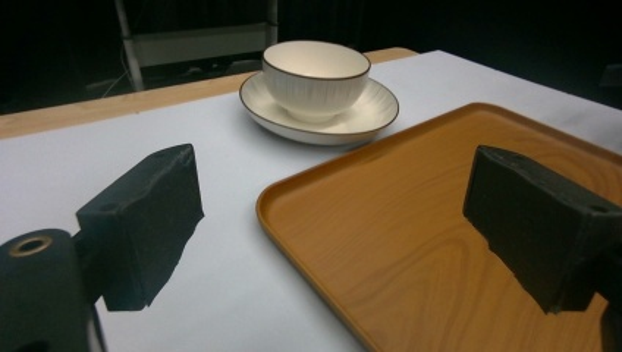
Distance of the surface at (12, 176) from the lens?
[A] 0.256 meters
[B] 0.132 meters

A

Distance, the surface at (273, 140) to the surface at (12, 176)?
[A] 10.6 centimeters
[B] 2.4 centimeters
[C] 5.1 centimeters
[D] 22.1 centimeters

D

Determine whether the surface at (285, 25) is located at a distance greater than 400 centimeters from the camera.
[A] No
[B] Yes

A

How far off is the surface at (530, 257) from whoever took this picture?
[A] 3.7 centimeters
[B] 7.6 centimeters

B

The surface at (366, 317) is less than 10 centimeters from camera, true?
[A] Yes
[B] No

B

